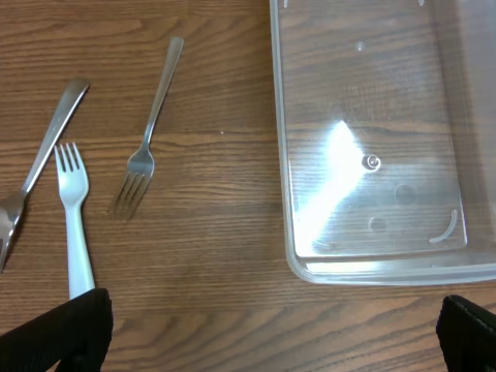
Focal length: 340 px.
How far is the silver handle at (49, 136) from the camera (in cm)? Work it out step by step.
Actual span ~ 11.4 cm
Edges: (20, 189), (81, 79)
Span in pixels = sqrt((81 - 20)**2 + (189 - 79)**2) = 126 px
Distance = focal length * actual span / span in pixels = 340 * 11.4 / 126 = 30.8 cm
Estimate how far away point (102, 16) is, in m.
0.331
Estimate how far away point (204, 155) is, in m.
0.307
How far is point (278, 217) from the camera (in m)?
0.298
